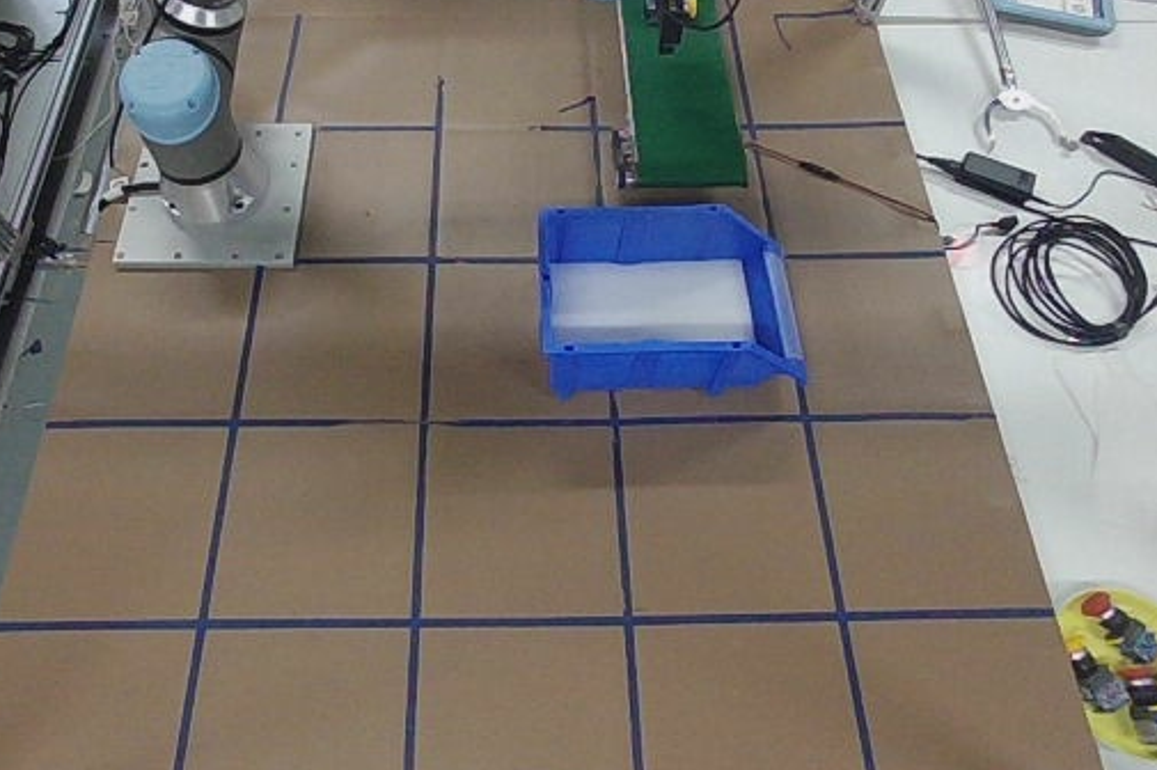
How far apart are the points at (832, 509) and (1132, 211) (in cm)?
75.6
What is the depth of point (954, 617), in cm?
93.9
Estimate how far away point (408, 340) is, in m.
1.12
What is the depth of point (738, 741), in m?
0.89
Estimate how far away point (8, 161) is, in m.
2.10
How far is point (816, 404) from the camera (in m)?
1.07
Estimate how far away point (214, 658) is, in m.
0.93
